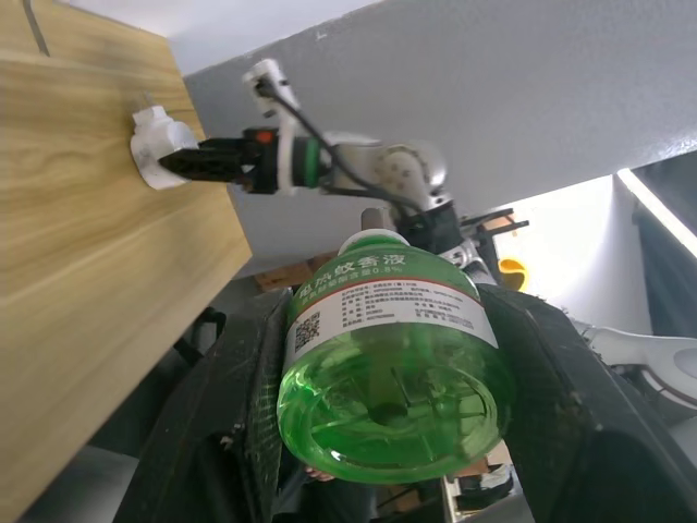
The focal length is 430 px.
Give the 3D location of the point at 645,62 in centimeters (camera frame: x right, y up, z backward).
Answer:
(54.8, 35.6, -78.4)

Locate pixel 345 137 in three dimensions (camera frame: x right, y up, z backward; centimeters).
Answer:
(-0.1, 10.5, -37.9)

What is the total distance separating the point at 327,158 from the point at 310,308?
31.3 centimetres

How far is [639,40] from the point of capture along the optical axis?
2.472 feet

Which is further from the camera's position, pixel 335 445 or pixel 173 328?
pixel 173 328

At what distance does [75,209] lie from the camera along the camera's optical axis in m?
0.304

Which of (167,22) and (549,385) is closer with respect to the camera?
(549,385)

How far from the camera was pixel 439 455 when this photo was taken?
0.082 m

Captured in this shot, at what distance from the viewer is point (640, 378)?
0.324 meters

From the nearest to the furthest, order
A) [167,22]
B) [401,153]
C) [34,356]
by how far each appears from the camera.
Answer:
[34,356] < [401,153] < [167,22]

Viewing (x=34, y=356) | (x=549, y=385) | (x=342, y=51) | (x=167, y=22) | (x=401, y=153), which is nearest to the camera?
(x=549, y=385)

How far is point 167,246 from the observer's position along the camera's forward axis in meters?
0.403

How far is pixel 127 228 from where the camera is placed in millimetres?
355

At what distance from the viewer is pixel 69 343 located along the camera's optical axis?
265 millimetres

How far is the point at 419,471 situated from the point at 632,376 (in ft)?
1.070

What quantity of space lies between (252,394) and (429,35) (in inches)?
30.84

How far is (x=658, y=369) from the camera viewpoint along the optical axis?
317 millimetres

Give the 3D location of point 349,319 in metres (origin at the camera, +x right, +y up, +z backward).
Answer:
(0.000, -0.010, -0.070)

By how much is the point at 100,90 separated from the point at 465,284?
0.413 m

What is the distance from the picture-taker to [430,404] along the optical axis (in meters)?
0.075

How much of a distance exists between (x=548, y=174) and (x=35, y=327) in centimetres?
99.3

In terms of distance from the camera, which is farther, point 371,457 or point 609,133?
point 609,133
